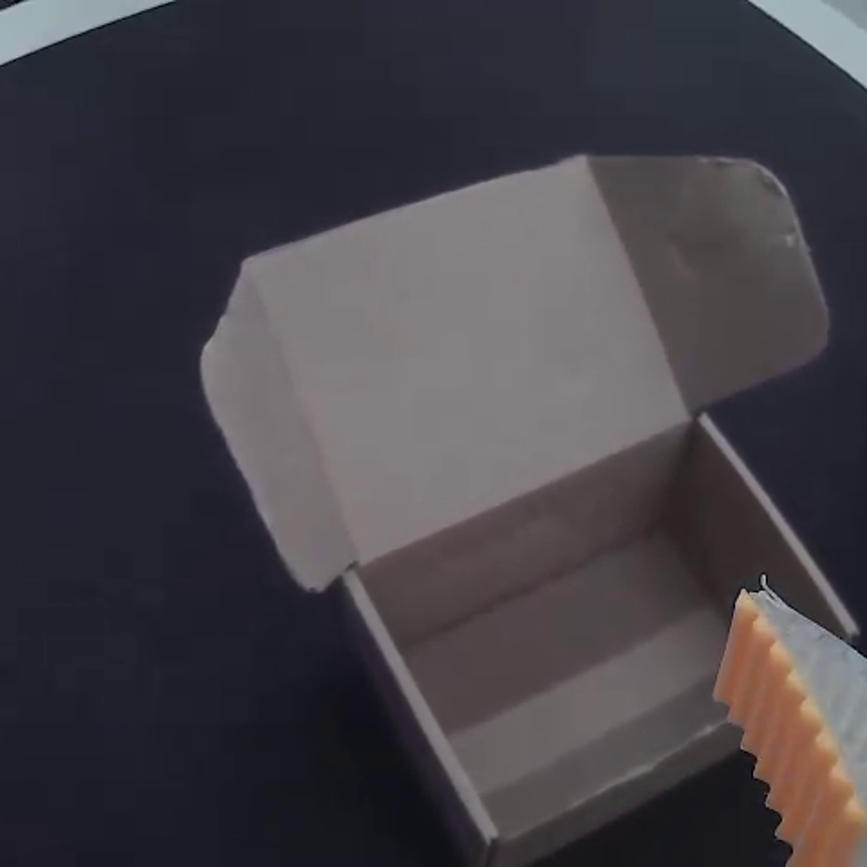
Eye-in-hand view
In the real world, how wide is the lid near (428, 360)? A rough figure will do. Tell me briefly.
Maybe 12 cm.
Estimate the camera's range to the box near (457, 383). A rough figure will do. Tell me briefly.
Roughly 39 cm from the viewpoint.
